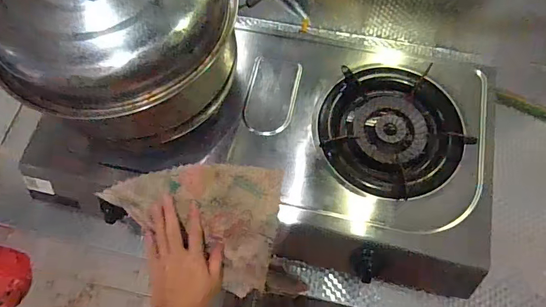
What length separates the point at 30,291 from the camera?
51.52 inches

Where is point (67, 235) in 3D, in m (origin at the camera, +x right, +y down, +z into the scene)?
(-0.684, 0.272, 1.295)

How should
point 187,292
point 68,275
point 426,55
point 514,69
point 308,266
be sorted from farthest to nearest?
point 68,275, point 514,69, point 426,55, point 308,266, point 187,292

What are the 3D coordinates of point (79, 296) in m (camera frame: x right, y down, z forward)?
(-0.649, 0.480, 1.307)

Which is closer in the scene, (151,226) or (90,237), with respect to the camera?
(151,226)

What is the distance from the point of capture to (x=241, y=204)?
0.576 metres

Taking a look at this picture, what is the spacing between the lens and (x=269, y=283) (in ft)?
2.026

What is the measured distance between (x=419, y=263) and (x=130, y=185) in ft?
1.512

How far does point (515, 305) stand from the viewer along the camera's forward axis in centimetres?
61.3

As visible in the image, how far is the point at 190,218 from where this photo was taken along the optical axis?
57.9cm

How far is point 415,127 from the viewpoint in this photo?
616 millimetres

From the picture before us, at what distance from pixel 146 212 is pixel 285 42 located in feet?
1.215

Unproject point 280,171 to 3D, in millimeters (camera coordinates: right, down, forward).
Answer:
(12, 28, 589)

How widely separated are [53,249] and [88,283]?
0.161m

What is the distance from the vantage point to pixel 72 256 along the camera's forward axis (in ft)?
4.285

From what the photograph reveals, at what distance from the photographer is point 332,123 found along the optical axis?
628mm

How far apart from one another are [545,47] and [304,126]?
571 mm

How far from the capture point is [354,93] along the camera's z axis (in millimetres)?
636

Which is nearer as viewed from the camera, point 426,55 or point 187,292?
point 187,292

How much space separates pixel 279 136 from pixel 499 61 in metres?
0.592

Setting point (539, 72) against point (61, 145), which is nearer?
point (61, 145)

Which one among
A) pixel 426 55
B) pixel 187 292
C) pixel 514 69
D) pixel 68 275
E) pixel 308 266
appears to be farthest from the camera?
pixel 68 275

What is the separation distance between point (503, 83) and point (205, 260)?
0.770 meters
